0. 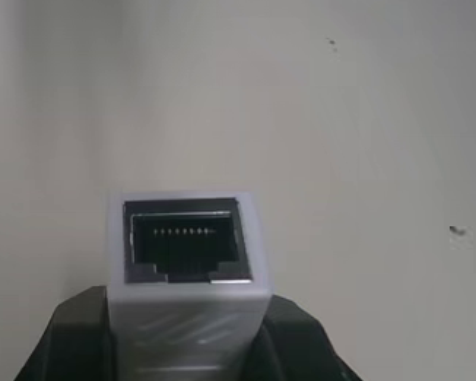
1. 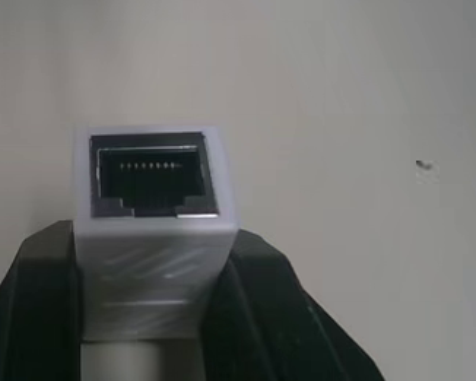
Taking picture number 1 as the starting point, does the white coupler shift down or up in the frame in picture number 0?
down

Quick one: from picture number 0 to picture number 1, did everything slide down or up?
up

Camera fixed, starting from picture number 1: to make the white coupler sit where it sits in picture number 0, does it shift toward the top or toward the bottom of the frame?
toward the bottom

